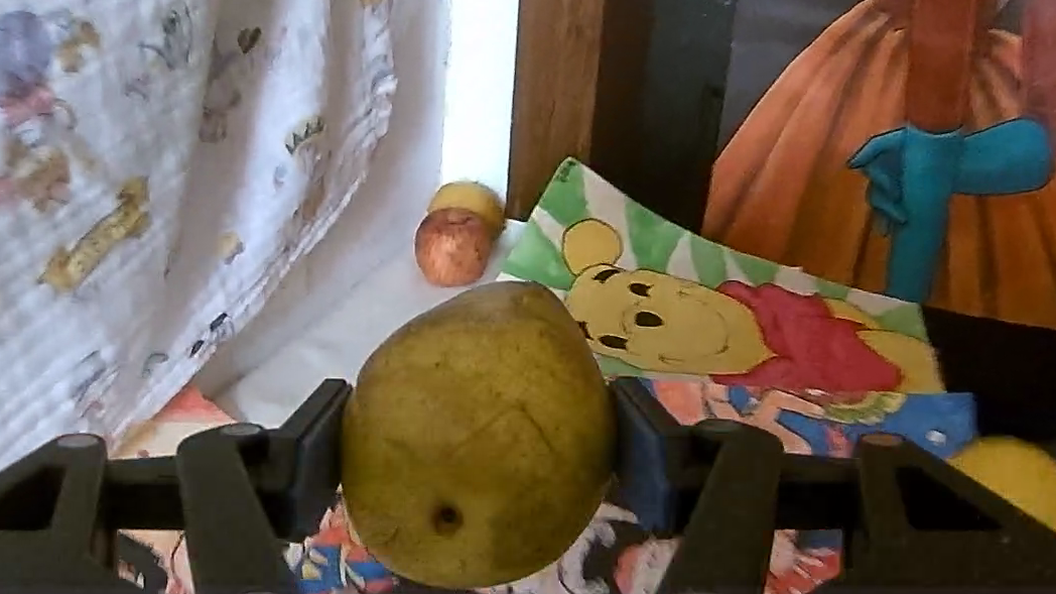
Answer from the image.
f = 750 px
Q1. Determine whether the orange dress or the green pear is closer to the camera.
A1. the green pear

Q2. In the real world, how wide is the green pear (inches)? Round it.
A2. 2 in

